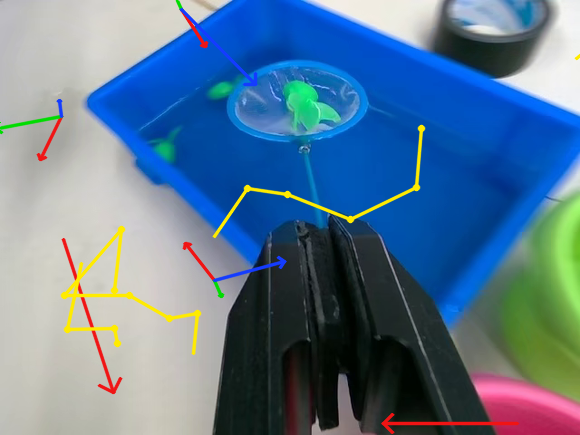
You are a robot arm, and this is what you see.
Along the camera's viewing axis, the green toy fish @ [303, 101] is 202 mm out.
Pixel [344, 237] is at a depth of 74 mm.
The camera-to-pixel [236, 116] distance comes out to 205 mm.
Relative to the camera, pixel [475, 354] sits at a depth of 208 mm.
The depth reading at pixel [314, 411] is 61 mm.
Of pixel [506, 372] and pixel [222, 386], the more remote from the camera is pixel [506, 372].
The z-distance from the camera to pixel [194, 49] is 302 mm.
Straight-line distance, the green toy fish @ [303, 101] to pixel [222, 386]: 174 mm.
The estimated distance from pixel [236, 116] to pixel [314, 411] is 174 mm.
